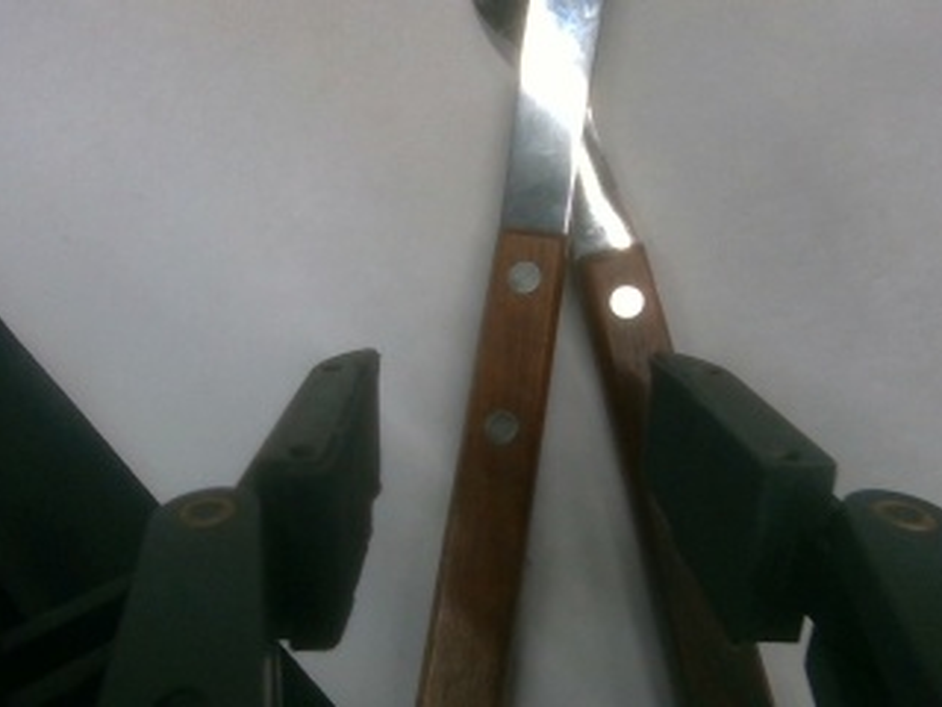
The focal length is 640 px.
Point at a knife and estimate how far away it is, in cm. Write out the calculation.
Position in the image: (501, 437)
Endpoints: (479, 348), (552, 360)
Apparent span = sqrt((552 - 479)^2 + (360 - 348)^2) = 74 px
True span ≈ 1.3 cm
Depth = focal length * true span / apparent span = 640 * 1.3 / 74 = 11.2 cm
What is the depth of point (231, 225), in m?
0.13
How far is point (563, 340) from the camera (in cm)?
12.7
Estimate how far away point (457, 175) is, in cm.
13.1
